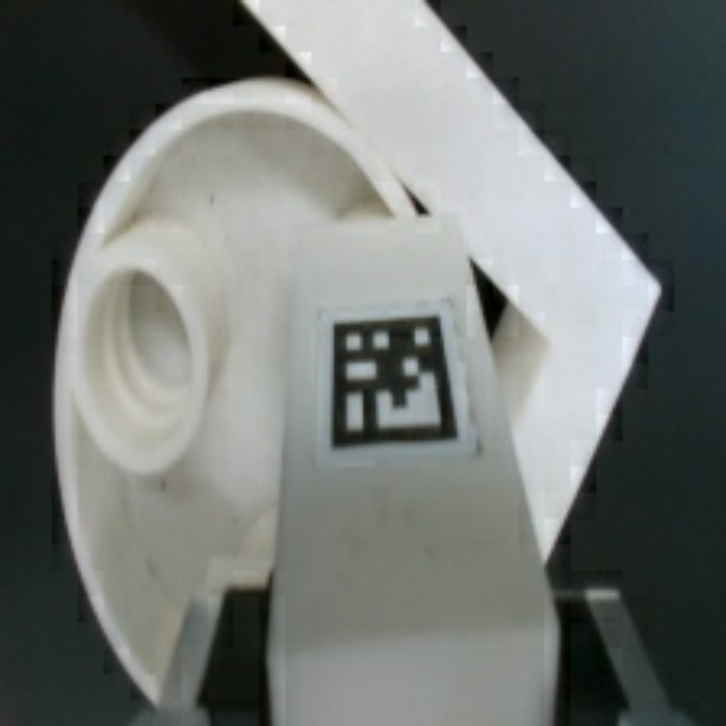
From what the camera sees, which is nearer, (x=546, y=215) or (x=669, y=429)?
(x=546, y=215)

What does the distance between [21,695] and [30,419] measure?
58 mm

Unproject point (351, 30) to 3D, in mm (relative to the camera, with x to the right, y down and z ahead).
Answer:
(-4, -40, 111)

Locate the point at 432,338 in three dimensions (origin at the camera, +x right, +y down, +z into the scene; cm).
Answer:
(1.1, -0.2, 8.8)

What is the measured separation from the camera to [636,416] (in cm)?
16.1

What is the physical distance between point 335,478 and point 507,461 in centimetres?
2.5

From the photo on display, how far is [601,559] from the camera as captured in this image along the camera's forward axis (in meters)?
0.169

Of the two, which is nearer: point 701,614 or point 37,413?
point 37,413

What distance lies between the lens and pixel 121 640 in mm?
136

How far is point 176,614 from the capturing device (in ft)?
0.499

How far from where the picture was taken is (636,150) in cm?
14.6

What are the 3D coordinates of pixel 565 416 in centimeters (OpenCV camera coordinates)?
(5.0, 0.8, 12.9)

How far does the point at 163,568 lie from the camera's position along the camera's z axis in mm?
152

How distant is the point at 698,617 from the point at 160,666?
173mm

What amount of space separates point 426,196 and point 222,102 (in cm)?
4.7

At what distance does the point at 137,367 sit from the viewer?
139mm

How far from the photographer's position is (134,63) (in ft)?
0.449

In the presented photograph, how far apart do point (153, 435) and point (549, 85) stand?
11.9 cm

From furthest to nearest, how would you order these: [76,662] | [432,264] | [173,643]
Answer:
[76,662] > [173,643] > [432,264]

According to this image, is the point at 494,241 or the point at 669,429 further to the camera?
the point at 669,429

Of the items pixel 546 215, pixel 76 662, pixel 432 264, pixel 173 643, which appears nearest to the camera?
pixel 432 264

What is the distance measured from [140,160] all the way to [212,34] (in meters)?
0.032

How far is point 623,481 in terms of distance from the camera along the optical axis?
0.165 m
